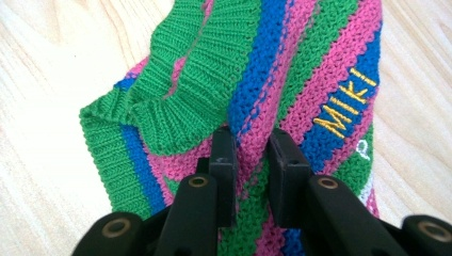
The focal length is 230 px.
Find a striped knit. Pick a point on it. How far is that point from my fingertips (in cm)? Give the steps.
Where the fingertips would meet: at (244, 141), depth ≈ 11.2 cm
Striped knit: at (259, 65), depth ≈ 8.3 cm
Forward = object depth − fingertip depth = 8.3 − 11.2 = -2.9 cm
Right of the fingertips ≈ 0.3 cm
Down from the fingertips ≈ -2.9 cm
Straight-line distance = √(forward² + right² + down²) = √((-2.9)² + 0.3² + (-2.9)²) = 4.1 cm
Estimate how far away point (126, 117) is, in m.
0.090
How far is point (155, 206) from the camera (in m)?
0.088
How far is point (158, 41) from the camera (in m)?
0.094
